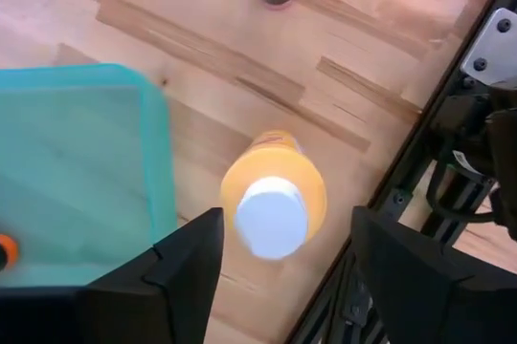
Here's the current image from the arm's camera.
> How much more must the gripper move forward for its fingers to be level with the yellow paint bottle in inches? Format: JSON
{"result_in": 0.5}
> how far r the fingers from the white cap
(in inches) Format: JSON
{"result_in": 0.4}
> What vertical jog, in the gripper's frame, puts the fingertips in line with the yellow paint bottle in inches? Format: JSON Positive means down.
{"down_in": -0.3}
